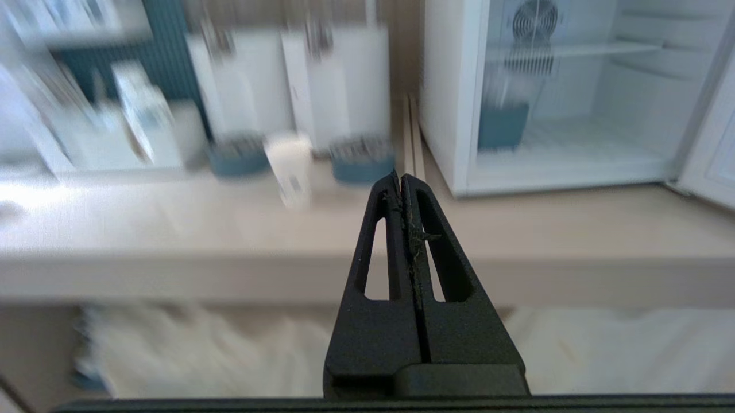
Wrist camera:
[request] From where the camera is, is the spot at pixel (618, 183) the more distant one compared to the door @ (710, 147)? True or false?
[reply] true
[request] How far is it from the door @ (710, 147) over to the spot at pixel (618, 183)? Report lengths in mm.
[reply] 117 mm
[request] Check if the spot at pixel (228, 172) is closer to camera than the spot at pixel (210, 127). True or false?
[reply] true
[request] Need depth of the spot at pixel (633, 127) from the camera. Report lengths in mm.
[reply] 642 mm
